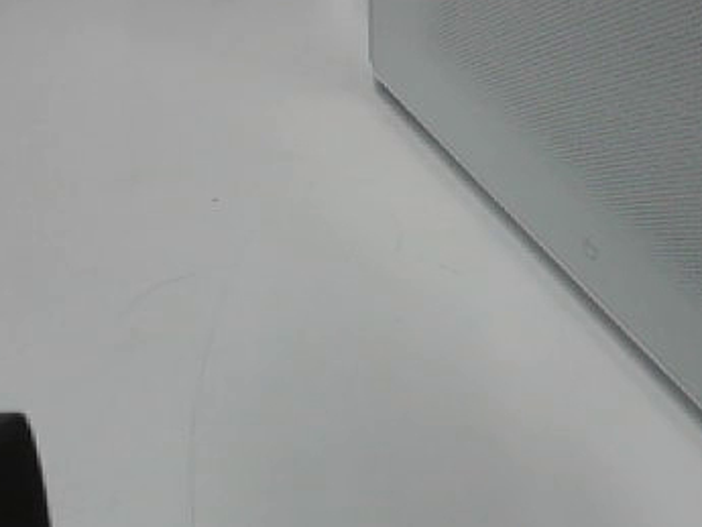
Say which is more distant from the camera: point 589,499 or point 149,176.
point 149,176
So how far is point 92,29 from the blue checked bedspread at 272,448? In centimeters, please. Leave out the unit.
not in this picture
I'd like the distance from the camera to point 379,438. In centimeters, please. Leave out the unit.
41.8
